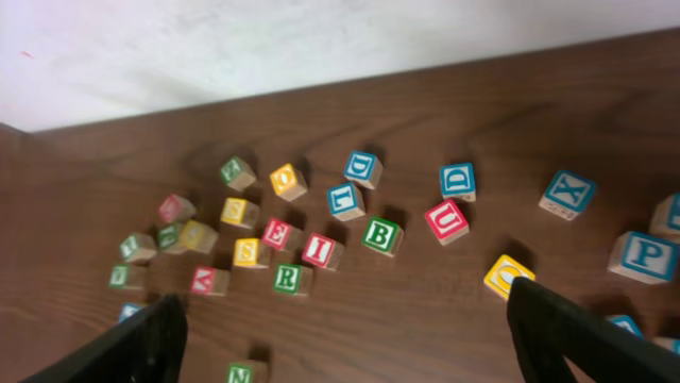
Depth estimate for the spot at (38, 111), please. approximately 63.8 cm
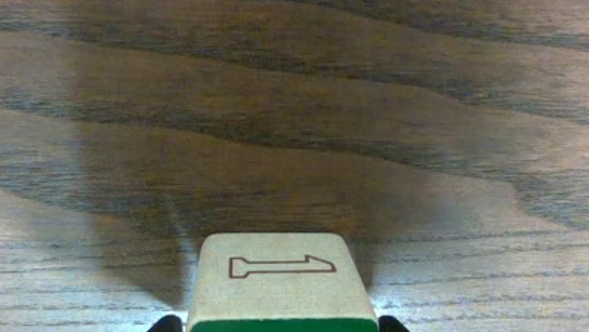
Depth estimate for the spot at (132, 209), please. approximately 9.6 cm
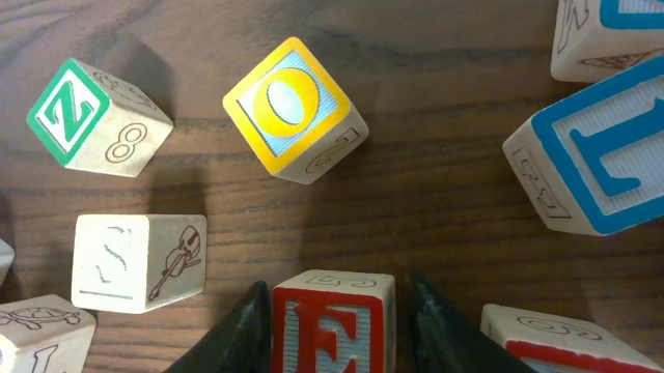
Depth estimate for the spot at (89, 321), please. approximately 13.9 cm
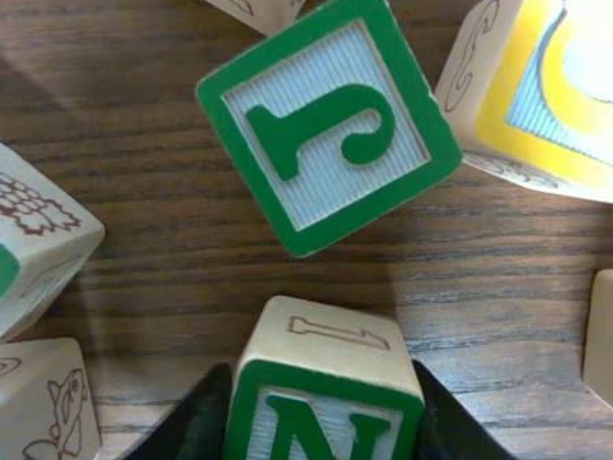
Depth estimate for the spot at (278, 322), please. approximately 8.5 cm
